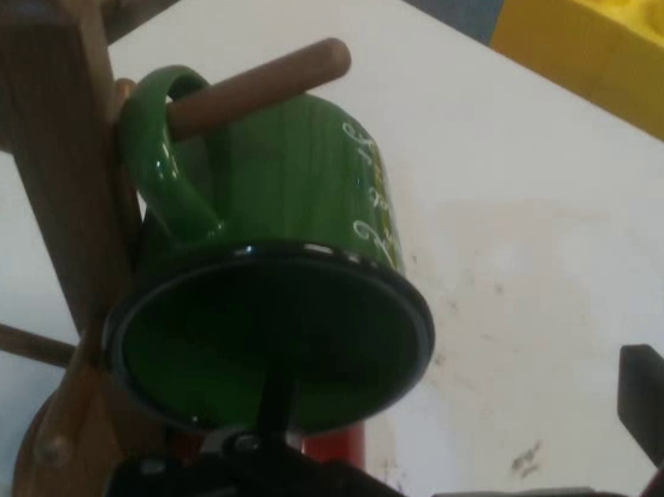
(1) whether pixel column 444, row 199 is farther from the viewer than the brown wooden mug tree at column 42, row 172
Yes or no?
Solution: Yes
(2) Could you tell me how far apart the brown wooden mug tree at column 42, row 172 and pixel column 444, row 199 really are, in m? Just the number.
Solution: 0.399
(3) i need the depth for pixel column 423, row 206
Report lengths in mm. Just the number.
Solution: 543
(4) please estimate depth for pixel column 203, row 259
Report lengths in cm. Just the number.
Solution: 17.5
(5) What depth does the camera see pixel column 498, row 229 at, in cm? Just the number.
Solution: 53.9
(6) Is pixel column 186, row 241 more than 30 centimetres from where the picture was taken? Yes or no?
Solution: No
